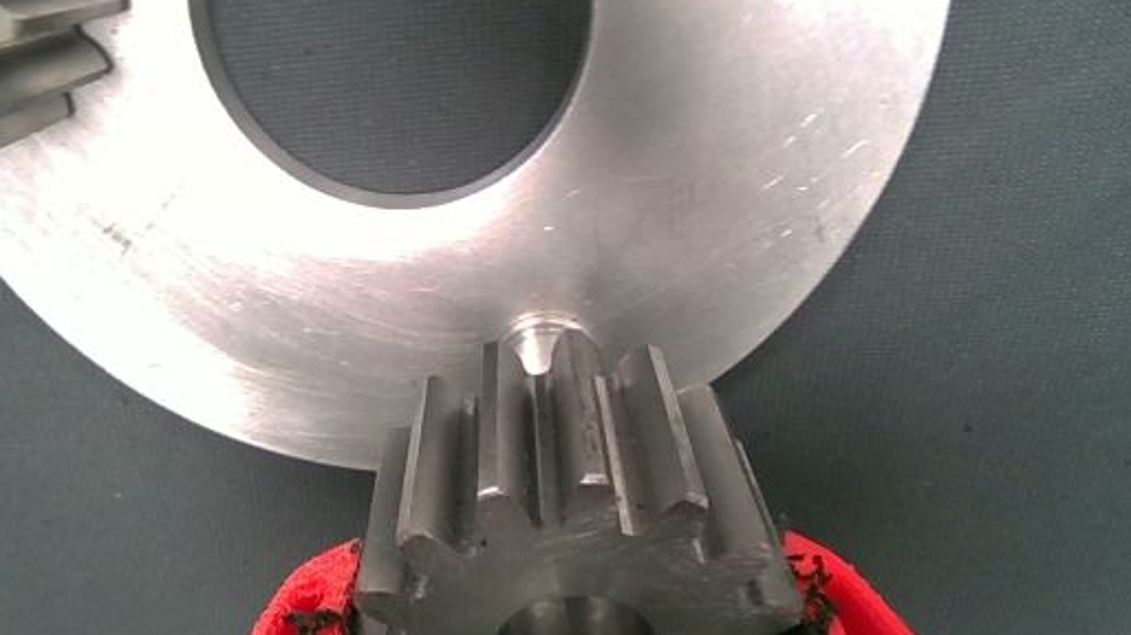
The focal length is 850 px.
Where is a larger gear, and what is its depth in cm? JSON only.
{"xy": [578, 587], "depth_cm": 7.5}
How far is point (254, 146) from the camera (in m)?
0.113
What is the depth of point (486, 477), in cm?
7.3
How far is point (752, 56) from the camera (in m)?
0.106
